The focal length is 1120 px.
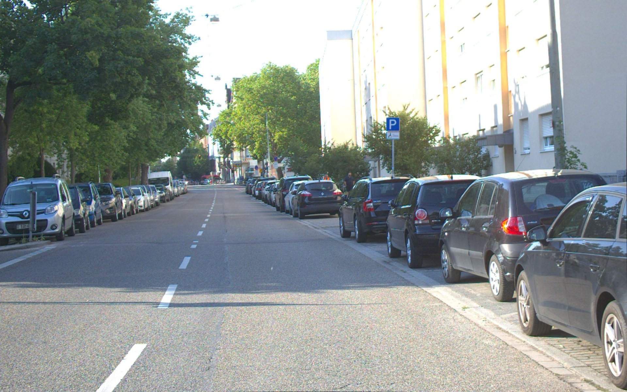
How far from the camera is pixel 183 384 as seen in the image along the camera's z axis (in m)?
8.73

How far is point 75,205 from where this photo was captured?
31.5 metres

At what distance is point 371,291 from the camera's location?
15.7 metres

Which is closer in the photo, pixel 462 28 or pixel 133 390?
pixel 133 390

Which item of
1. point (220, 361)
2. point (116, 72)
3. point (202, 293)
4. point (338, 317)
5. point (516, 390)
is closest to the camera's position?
point (516, 390)

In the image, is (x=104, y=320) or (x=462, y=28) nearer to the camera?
(x=104, y=320)

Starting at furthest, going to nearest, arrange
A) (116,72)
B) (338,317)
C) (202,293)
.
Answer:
(116,72)
(202,293)
(338,317)

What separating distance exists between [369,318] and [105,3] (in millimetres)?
35931

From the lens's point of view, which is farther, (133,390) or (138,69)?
(138,69)

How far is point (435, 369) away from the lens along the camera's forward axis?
930 centimetres

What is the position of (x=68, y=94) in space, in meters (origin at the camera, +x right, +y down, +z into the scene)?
(-11.25, -4.49, 51.76)

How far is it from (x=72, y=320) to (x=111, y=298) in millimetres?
2487

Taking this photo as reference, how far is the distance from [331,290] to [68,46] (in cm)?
3470

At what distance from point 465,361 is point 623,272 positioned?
95.7 inches

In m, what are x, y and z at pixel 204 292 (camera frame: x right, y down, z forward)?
(-1.54, 1.43, 16.03)

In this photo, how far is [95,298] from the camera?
15257mm

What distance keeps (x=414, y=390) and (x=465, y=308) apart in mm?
5274

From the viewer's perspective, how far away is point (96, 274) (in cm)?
1923

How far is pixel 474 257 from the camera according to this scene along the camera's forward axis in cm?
1437

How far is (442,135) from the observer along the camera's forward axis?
199 feet

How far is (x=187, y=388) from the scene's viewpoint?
863 centimetres

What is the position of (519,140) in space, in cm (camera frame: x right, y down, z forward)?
(856, -209, 4605)

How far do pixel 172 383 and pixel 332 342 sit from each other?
254cm
